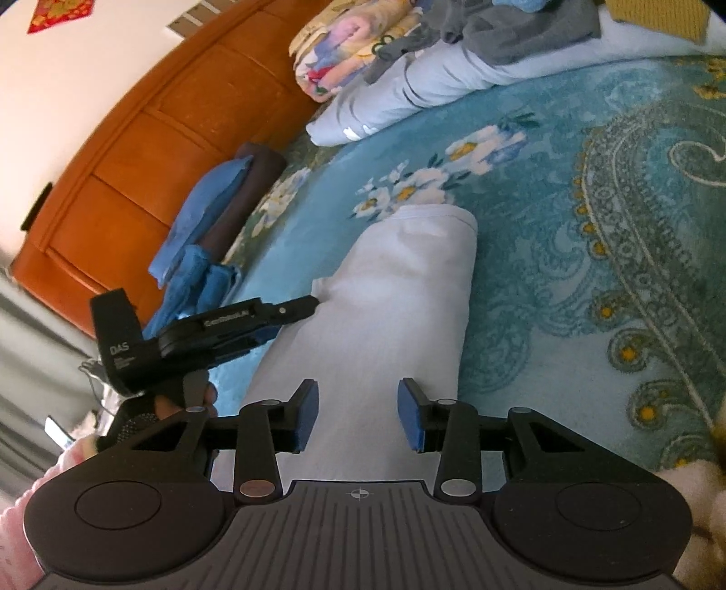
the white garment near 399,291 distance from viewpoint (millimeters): 181
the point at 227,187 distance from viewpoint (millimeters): 802
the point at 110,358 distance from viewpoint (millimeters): 197
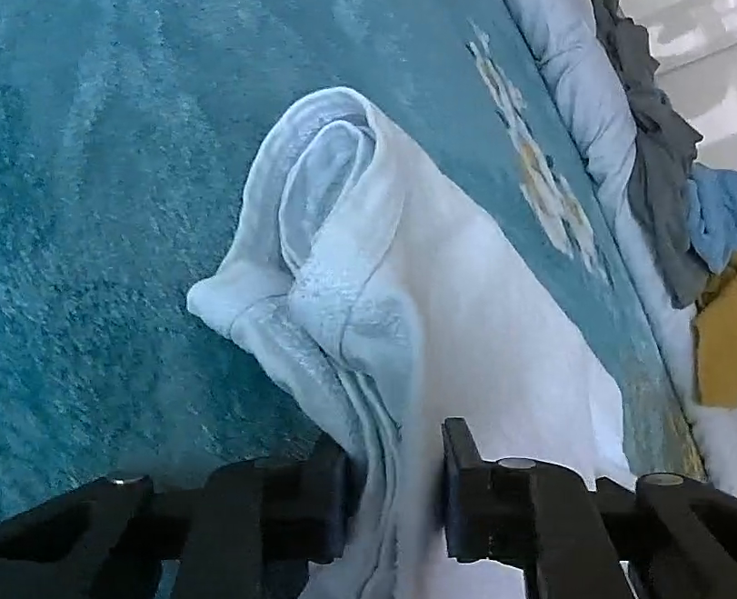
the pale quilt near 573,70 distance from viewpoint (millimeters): 606
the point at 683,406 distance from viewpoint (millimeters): 674
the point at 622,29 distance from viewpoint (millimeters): 733
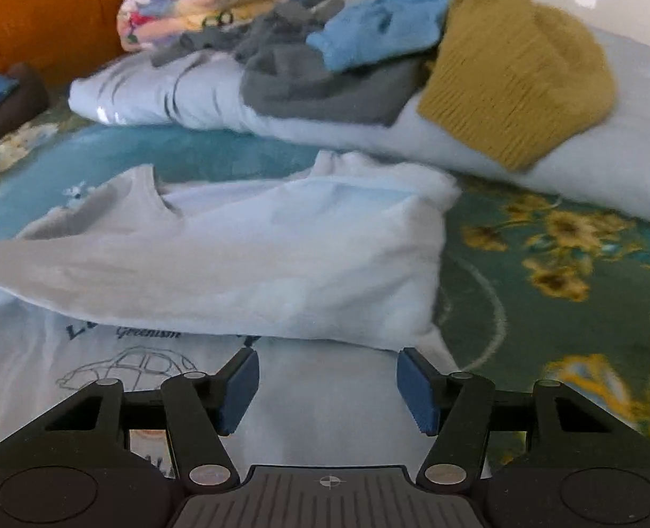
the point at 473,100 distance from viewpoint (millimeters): 258
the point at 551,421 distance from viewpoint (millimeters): 68
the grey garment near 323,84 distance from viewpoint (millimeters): 303
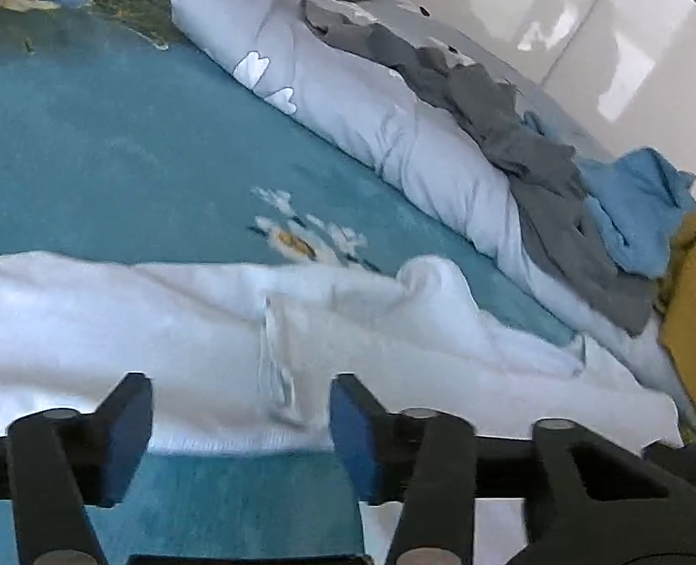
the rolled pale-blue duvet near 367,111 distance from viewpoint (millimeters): 537
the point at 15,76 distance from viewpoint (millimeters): 359
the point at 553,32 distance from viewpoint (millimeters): 1651
